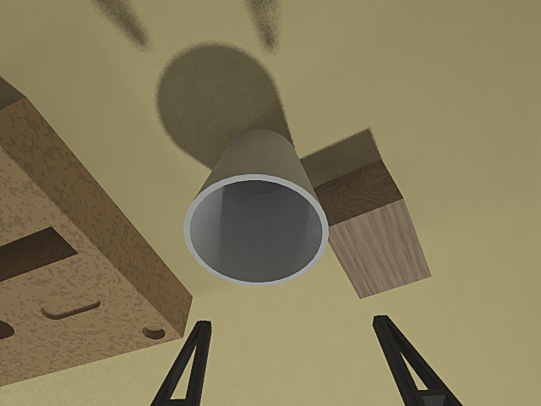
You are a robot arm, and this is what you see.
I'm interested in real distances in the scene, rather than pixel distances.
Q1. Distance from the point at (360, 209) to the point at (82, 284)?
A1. About 20 centimeters

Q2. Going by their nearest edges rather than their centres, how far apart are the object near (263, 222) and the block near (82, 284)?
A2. About 8 centimeters

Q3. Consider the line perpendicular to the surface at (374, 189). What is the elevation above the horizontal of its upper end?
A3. About 0°

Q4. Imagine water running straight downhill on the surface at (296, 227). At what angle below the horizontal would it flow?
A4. About 81°

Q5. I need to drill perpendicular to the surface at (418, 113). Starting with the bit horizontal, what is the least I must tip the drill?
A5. About 90°

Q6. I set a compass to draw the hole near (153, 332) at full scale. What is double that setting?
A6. About 2 centimeters

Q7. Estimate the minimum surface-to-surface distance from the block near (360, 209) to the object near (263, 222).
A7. About 1 centimeter

